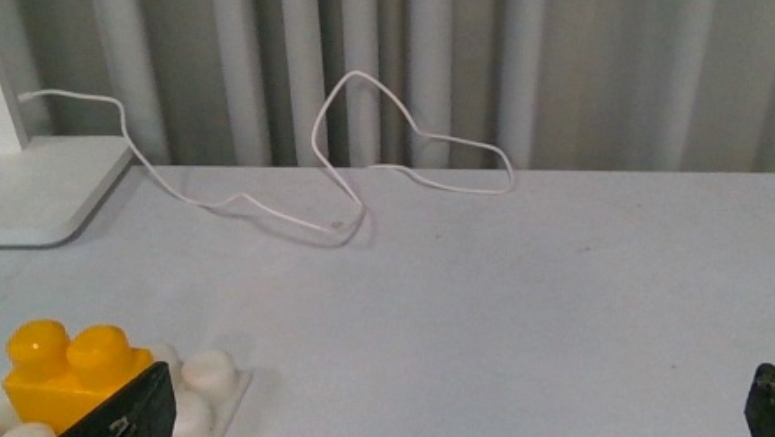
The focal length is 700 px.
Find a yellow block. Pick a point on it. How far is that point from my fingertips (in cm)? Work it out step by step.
Where the fingertips would meet: at (444, 381), depth ≈ 10.0 cm
Yellow block: at (62, 377), depth ≈ 30.5 cm
Forward = object depth - fingertip depth = 30.5 - 10.0 = 20.5 cm
Right of the fingertips ≈ -15.1 cm
Down from the fingertips ≈ 4.5 cm
Distance = sqrt(forward^2 + right^2 + down^2) = sqrt(20.5^2 + (-15.1)^2 + 4.5^2) = 25.9 cm
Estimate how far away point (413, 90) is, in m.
0.588
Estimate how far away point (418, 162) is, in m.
0.614
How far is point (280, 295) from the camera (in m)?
0.445
